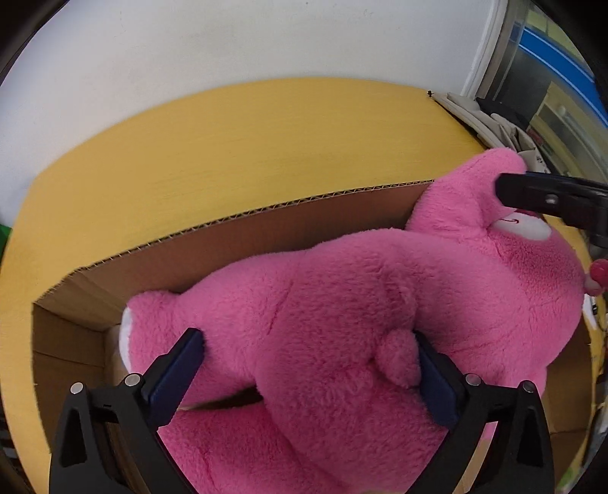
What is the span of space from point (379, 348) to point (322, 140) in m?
0.250

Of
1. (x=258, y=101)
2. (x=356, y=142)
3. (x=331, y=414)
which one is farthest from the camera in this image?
(x=258, y=101)

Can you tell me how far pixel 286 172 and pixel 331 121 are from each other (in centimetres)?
13.3

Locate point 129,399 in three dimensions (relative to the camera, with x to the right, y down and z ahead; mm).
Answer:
(-55, 45, 51)

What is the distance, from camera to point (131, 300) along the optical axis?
0.356 feet

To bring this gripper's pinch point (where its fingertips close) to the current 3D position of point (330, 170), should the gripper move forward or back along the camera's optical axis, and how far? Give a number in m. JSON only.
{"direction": "forward", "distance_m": 0.099}

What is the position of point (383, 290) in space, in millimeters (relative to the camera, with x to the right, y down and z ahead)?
(33, 11, 87)

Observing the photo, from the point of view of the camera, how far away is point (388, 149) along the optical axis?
0.852ft

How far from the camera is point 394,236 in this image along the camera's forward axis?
102 mm

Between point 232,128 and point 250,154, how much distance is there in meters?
0.071

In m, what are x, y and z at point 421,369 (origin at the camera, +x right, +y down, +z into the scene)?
(0.050, 0.045, 0.079)

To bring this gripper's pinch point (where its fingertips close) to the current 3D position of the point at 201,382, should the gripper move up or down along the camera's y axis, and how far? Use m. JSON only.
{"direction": "down", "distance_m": 0.025}

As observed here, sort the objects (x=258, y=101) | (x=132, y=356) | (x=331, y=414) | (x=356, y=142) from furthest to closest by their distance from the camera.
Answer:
(x=258, y=101) → (x=356, y=142) → (x=132, y=356) → (x=331, y=414)

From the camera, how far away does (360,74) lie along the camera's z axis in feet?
1.366

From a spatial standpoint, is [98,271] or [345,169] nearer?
[98,271]

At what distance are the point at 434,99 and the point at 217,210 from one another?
58.9 centimetres

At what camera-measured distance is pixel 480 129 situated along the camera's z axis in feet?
1.032

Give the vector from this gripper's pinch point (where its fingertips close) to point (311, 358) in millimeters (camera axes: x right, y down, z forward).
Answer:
(5, 0, -52)

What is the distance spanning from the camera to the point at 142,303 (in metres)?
0.107

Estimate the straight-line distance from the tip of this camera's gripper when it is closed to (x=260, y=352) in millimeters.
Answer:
45

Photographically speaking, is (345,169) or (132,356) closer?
(132,356)

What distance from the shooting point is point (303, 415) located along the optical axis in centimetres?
7.2

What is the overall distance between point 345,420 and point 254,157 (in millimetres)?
245

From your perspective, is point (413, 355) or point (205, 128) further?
point (205, 128)

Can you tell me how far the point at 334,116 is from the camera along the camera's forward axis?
0.291 m

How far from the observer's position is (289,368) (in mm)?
79

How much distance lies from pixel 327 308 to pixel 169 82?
52.3cm
